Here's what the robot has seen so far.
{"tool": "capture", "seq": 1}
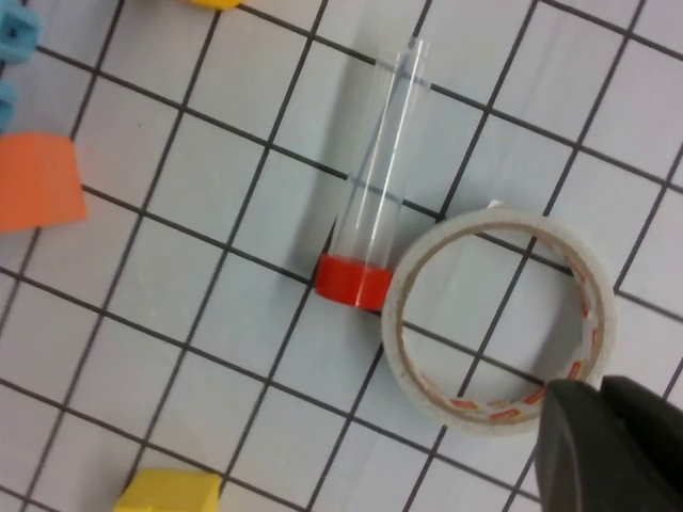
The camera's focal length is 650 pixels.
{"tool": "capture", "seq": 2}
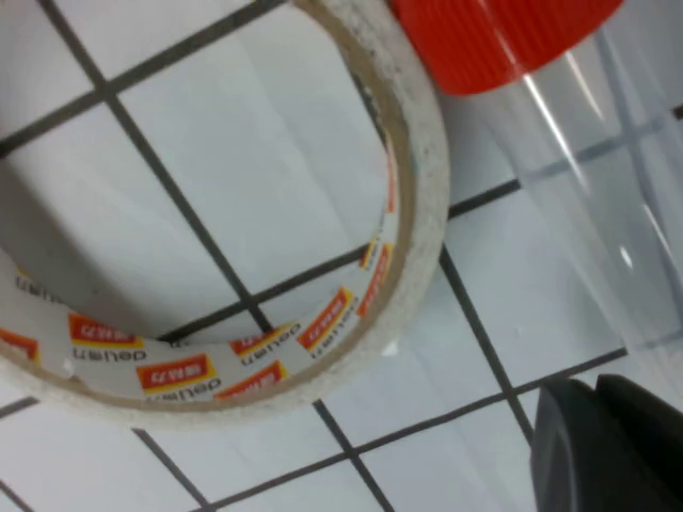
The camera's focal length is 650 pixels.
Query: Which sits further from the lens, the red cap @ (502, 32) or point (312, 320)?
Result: Point (312, 320).
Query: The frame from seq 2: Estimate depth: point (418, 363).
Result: 0.142 m.
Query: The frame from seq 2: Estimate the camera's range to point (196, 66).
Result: 0.110 m.
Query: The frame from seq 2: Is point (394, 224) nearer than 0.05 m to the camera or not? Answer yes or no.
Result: No.
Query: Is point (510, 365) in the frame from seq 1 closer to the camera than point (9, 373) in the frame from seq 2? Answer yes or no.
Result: No.
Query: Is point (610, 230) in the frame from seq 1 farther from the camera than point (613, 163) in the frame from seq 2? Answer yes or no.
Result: Yes.
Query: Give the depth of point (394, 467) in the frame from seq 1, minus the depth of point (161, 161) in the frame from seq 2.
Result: 0.167 m.
